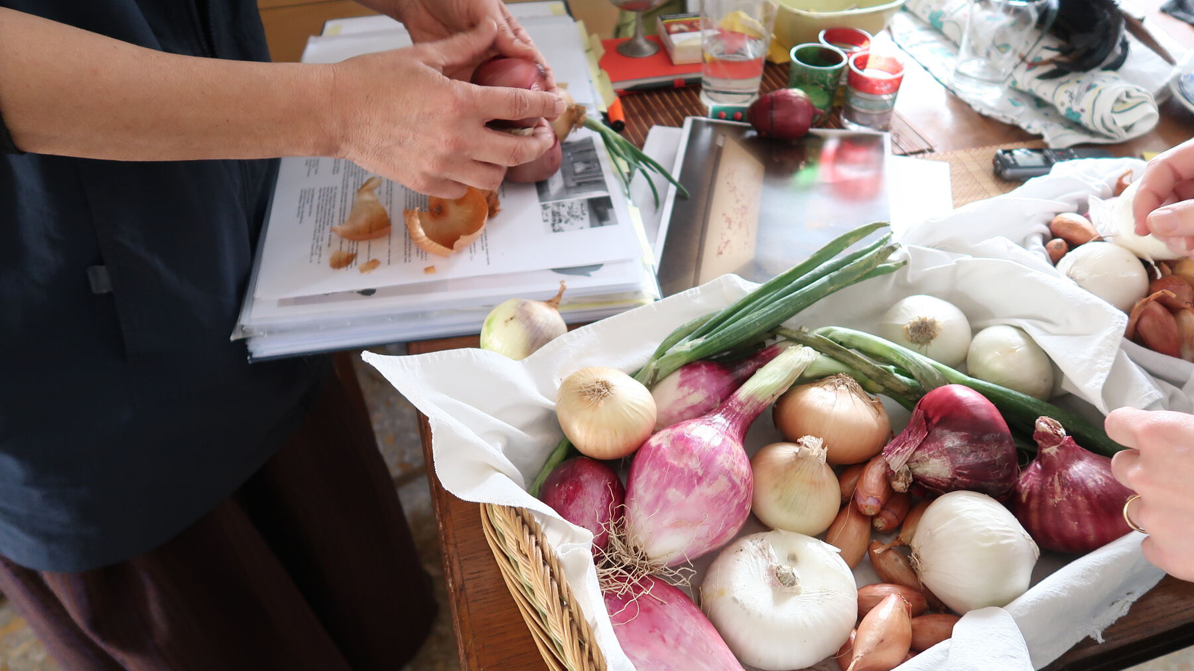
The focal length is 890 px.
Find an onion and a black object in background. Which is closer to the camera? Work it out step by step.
Onion: pixel (700, 473), depth ≈ 40.4 cm
Black object in background: pixel (1037, 161), depth ≈ 67.6 cm
Compare the depths: 40.4 < 67.6
Closer: onion
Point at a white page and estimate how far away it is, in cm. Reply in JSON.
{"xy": [498, 251], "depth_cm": 58.2}
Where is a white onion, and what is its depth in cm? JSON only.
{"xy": [780, 599], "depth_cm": 39.1}
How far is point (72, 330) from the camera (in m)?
0.484
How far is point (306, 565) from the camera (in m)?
0.722
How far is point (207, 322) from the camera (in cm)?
53.4
